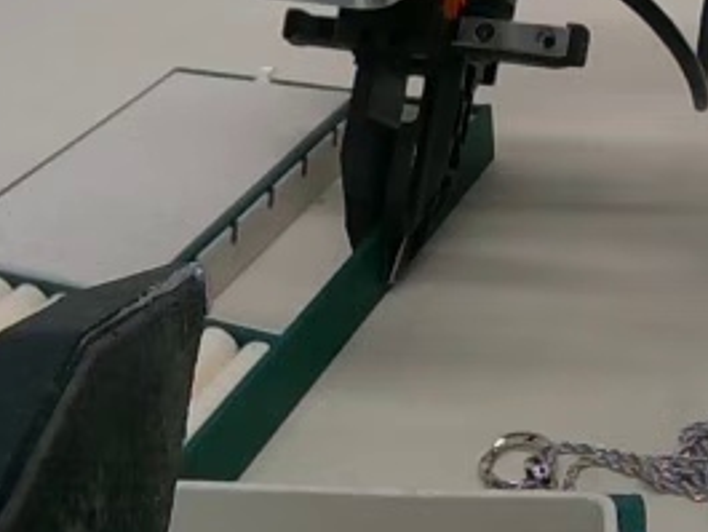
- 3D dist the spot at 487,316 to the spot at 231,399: 8.7 centimeters
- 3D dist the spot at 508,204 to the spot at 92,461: 31.0 centimeters
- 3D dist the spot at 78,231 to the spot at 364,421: 12.7 centimeters
